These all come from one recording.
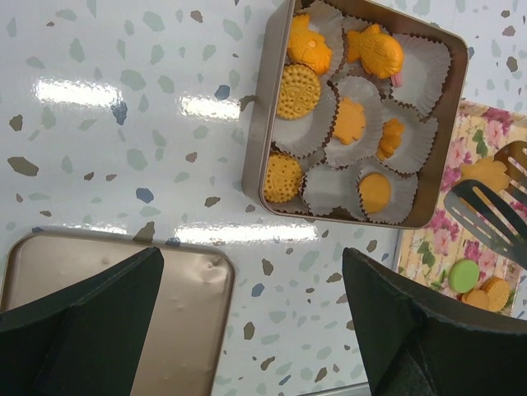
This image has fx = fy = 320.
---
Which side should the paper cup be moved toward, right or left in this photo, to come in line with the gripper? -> Left
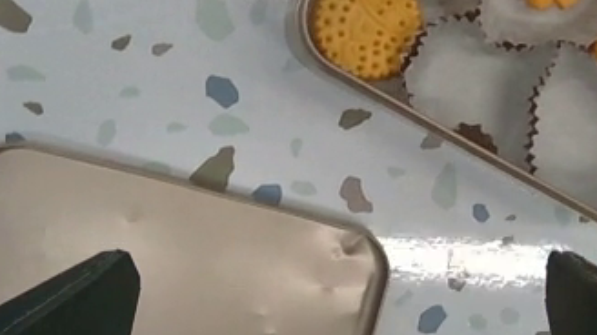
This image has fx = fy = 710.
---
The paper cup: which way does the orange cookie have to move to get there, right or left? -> Right
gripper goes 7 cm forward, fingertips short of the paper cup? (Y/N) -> Y
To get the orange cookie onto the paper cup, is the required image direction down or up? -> Down
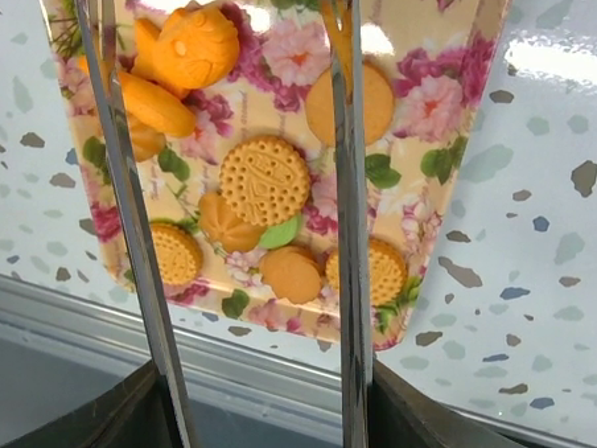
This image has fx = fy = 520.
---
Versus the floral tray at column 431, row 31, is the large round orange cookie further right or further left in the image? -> Left
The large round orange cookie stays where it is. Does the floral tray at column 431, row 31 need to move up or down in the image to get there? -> Down
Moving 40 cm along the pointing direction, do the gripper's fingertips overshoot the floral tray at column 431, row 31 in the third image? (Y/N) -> Y
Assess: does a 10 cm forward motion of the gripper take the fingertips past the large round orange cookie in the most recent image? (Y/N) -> N
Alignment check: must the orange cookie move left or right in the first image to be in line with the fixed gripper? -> Left
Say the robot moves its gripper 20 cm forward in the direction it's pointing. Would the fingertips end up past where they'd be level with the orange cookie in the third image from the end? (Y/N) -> Y
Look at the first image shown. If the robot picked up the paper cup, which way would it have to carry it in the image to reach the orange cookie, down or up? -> Down
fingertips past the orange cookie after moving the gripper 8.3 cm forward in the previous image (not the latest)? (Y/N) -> N
